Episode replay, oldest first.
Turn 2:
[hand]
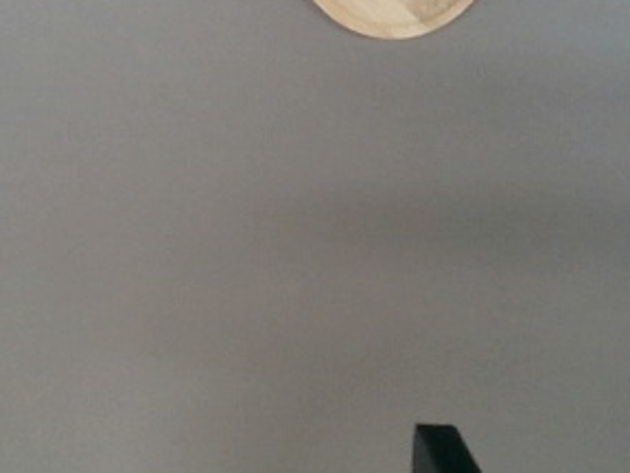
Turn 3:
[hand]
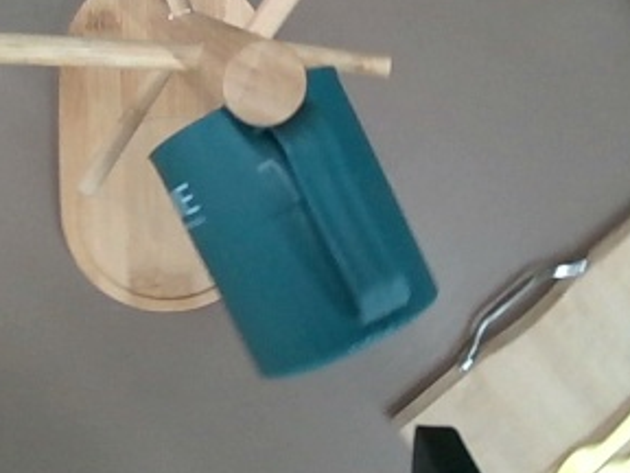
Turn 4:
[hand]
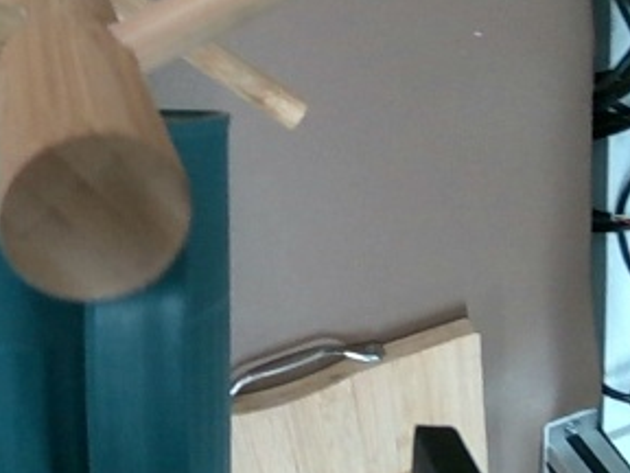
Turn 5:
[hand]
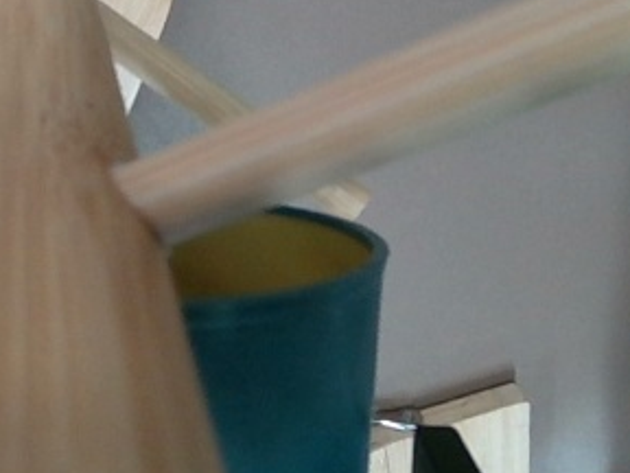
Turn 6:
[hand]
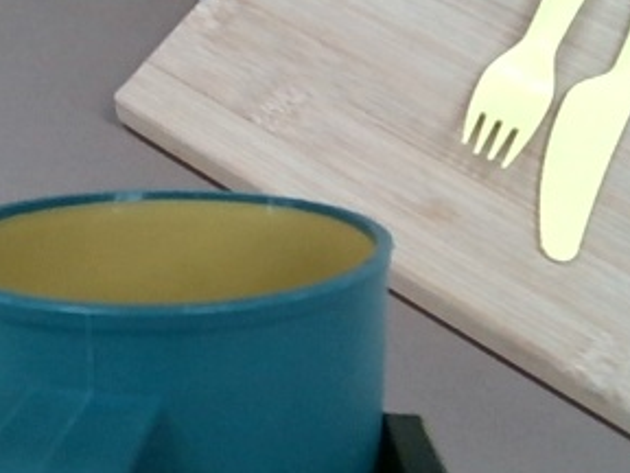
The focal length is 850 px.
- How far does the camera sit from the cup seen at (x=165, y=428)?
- 4.2 inches.
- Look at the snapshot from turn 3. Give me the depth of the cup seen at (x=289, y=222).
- 11.2 inches.
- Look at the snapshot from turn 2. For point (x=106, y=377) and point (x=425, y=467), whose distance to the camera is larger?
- Point (x=106, y=377).
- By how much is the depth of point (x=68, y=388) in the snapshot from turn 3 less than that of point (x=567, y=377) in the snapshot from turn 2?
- 5.0 inches.
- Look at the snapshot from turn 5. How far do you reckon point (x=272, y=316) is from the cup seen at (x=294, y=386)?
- 0.4 inches.
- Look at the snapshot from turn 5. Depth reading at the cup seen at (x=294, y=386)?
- 4.3 inches.
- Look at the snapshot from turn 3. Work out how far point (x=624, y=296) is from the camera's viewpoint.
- 24.8 inches.
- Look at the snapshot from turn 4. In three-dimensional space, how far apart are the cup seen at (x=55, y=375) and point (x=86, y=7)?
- 2.5 inches.
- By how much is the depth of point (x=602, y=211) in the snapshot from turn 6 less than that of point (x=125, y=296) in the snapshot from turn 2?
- 13.2 inches.
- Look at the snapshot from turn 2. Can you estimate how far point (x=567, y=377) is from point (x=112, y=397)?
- 13.7 inches.
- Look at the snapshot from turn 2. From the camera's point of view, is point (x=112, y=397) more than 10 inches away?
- Yes.
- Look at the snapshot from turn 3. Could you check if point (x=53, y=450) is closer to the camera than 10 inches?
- No.
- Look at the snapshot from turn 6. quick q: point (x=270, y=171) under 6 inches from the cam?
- No.
